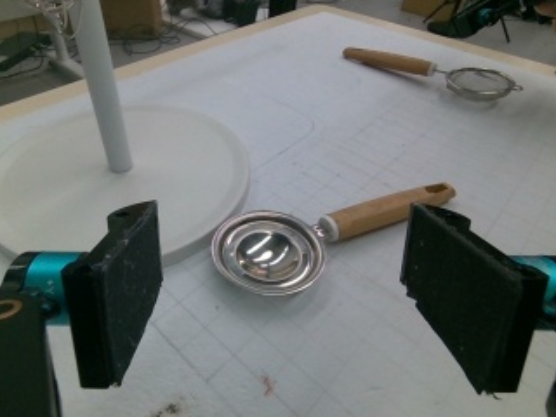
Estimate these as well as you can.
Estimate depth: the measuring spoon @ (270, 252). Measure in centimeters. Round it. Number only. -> 25
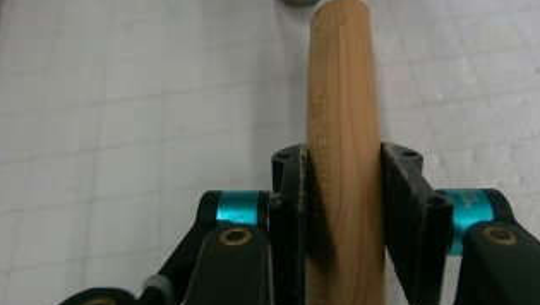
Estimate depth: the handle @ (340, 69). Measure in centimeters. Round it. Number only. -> 10
